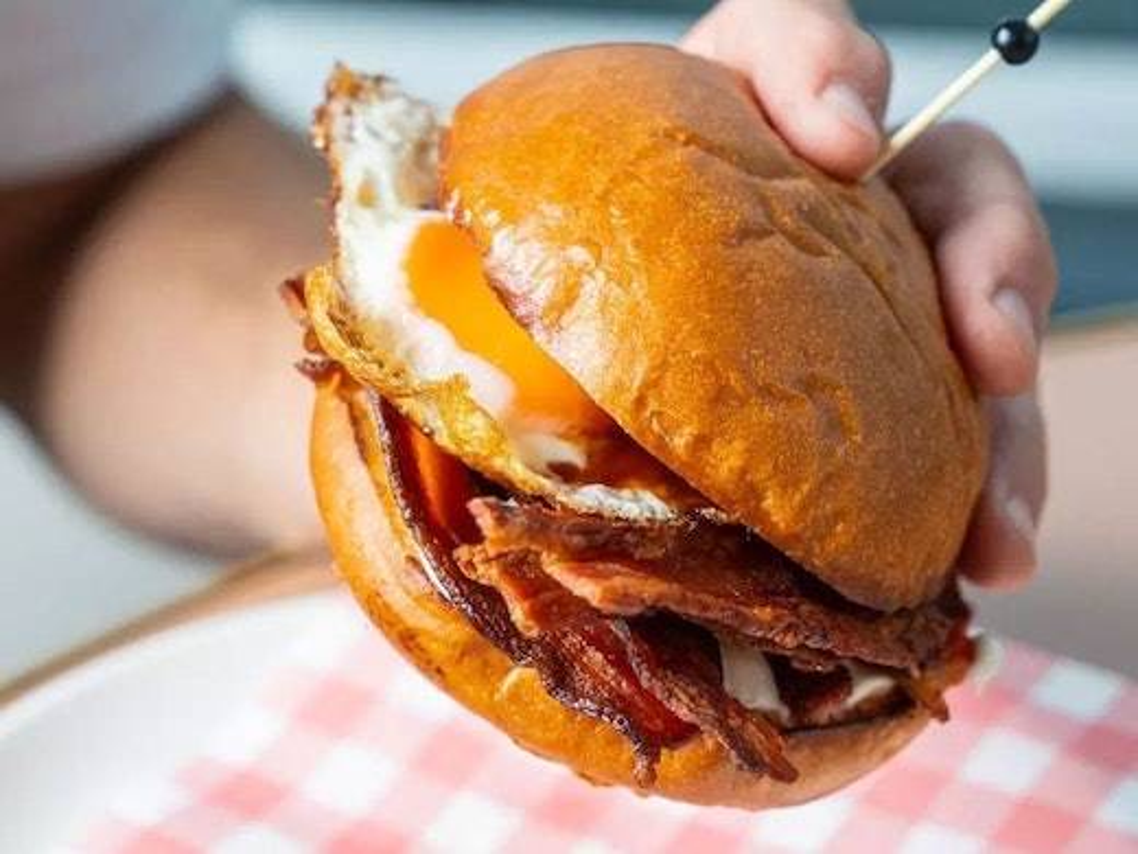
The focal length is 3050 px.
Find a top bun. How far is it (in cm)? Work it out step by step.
Pixel: (729, 307)
Edge pixels: (502, 75), (957, 548)
Size in the image = √((957 − 502)² + (548 − 75)²) = 656 px
Physical size ≈ 9.4 cm
Distance = focal length × physical size ÷ size in the image = 3050 × 9.4 ÷ 656 = 43.7 cm
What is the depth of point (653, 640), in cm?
44.9
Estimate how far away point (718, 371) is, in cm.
42.8
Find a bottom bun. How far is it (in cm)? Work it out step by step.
Pixel: (521, 688)
Edge pixels: (316, 491), (797, 802)
Size in the image = √((797 − 316)² + (802 − 491)²) = 573 px
Physical size ≈ 8.5 cm
Distance = focal length × physical size ÷ size in the image = 3050 × 8.5 ÷ 573 = 45.2 cm
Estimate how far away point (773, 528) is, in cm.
43.1
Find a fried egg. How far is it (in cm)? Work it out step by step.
Pixel: (456, 322)
Edge pixels: (316, 125), (591, 511)
Size in the image = √((591 − 316)² + (511 − 125)²) = 474 px
Physical size ≈ 6.9 cm
Distance = focal length × physical size ÷ size in the image = 3050 × 6.9 ÷ 474 = 44.4 cm
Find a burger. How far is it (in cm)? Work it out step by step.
Pixel: (640, 425)
Edge pixels: (384, 77), (863, 774)
Size in the image = √((863 − 384)² + (774 − 77)²) = 846 px
Physical size ≈ 12.3 cm
Distance = focal length × physical size ÷ size in the image = 3050 × 12.3 ÷ 846 = 44.3 cm
